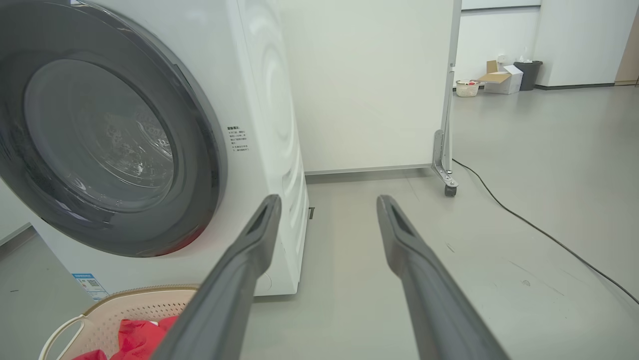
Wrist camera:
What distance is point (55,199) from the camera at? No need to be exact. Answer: 45 cm
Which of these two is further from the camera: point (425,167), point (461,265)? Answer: point (425,167)
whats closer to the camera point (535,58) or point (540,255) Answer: point (540,255)
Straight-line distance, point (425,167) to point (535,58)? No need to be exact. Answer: 249 cm
